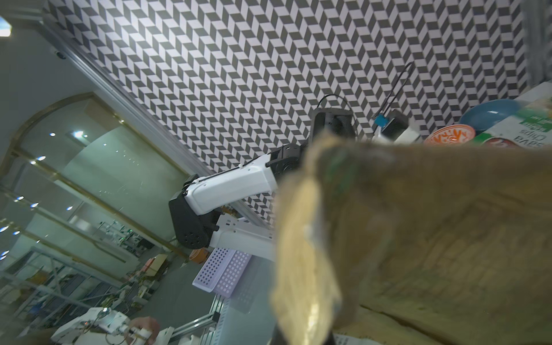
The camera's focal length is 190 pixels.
**Question:** How much distance lies between pixel (x=207, y=150) and pixel (x=237, y=59), point to point in cm?
**Answer:** About 29.6 cm, straight-line.

**Question:** What's the distance from my viewpoint to pixel (x=207, y=150) in cm?
**Answer:** It's roughly 67.6 cm from the lens.

**Question:** what is distance of pixel (x=305, y=93) to the camera
Use cm.
**Answer:** The depth is 57.4 cm.

**Question:** Is pixel (x=400, y=12) less than 90 cm from the camera? (yes/no)
**Answer:** yes

**Question:** Give me the range from the camera to pixel (x=249, y=106). Use cm.
**Answer:** About 59.7 cm.

